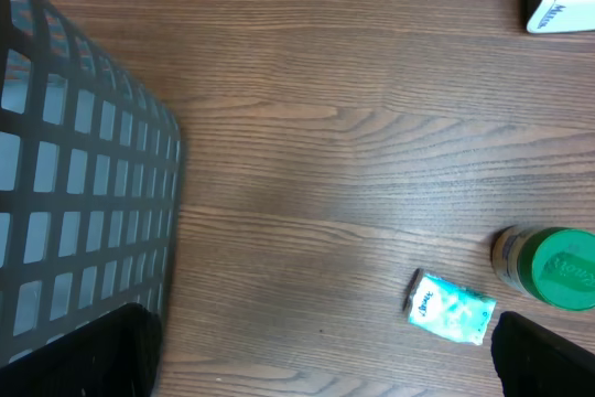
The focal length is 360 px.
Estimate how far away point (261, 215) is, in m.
0.39
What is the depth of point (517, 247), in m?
0.31
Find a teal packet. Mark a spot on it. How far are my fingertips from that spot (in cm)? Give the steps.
Where the fingertips would meet: pixel (319, 326), depth: about 9.5 cm
Teal packet: pixel (447, 309), depth: about 34.3 cm
Forward = object depth - fingertip depth = 34.3 - 9.5 = 24.8 cm
Right of the fingertips: about 12.1 cm
Down from the fingertips: about 7.2 cm
Distance = sqrt(forward^2 + right^2 + down^2) = sqrt(24.8^2 + 12.1^2 + 7.2^2) = 28.5 cm
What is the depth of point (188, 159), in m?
0.40
